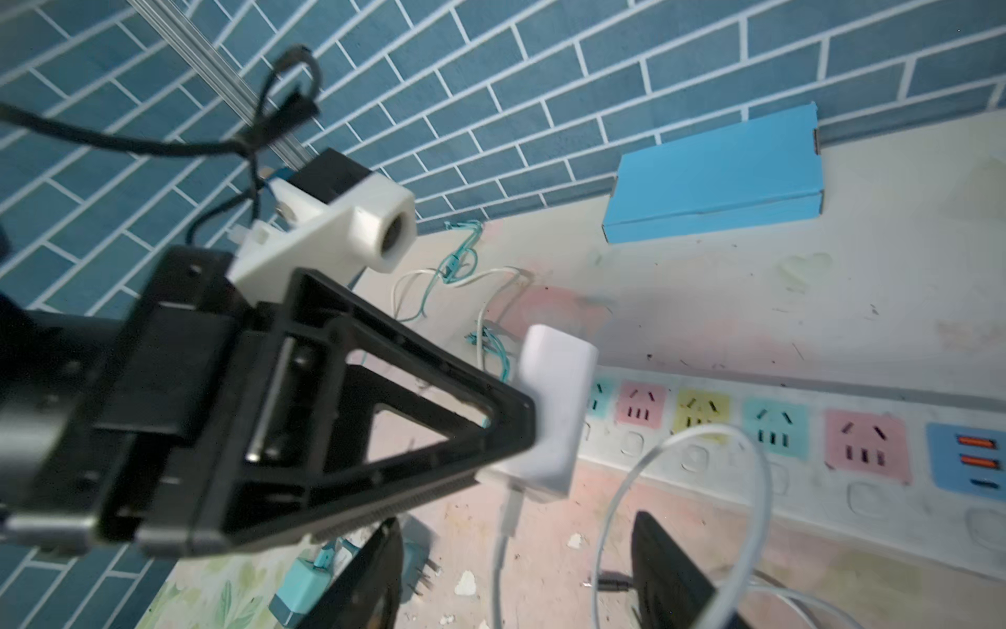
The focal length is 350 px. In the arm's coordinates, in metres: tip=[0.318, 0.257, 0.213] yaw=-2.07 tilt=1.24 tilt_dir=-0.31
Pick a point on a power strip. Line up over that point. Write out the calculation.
Power strip: pixel (885, 462)
Spot straight below the gripper: (658, 610)
Error right in the image ≈ 0.141 m
Error up in the image ≈ 0.054 m
Image right, in the arm's axes = (cos(yaw), sin(yaw)) = (cos(-2.07), sin(-2.07)) = (-0.479, -0.878)
Image up, in the arm's axes = (-sin(yaw), cos(yaw)) = (0.878, -0.479)
Move = error right * image right + error up * image up = 0.141 * (-0.479, -0.878) + 0.054 * (0.878, -0.479) = (-0.020, -0.150) m
Goal = tip + move = (0.318, 0.257) + (-0.020, -0.150) = (0.298, 0.107) m
Distance to move = sqrt((-0.020)^2 + (-0.150)^2) = 0.151 m
Lined up before the move (within 0.02 m)? 0.151 >= 0.02, so no
